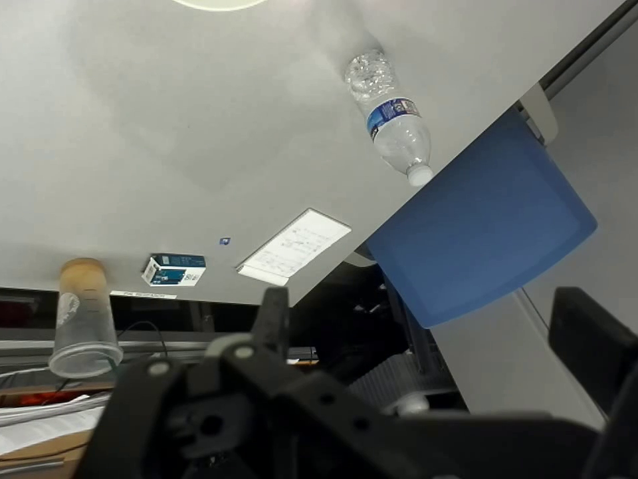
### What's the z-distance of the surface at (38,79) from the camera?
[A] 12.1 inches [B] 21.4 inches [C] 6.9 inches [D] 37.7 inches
B

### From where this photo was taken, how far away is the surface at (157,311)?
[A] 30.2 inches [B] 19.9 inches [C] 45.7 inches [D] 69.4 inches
C

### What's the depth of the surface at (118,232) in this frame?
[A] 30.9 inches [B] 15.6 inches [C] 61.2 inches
A

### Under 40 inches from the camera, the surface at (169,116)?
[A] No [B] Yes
B

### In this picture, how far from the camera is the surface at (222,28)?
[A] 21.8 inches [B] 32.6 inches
A

